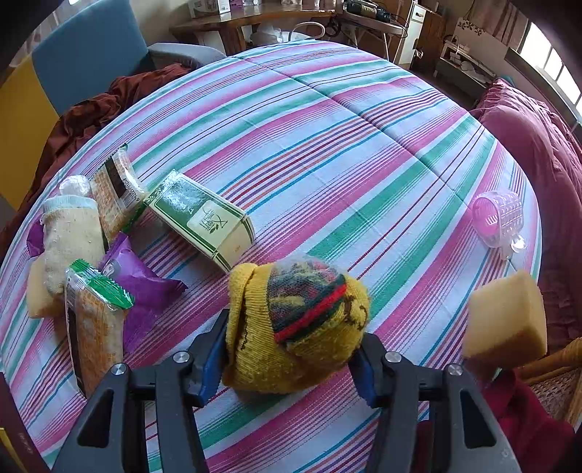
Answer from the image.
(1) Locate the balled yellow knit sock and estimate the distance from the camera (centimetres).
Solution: [295, 328], 8.0 cm
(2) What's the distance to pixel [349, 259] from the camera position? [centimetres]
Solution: 14.5 cm.
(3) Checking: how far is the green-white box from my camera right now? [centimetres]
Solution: 13.0 cm.
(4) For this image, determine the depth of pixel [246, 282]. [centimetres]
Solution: 9.6 cm.
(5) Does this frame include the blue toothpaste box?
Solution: No.
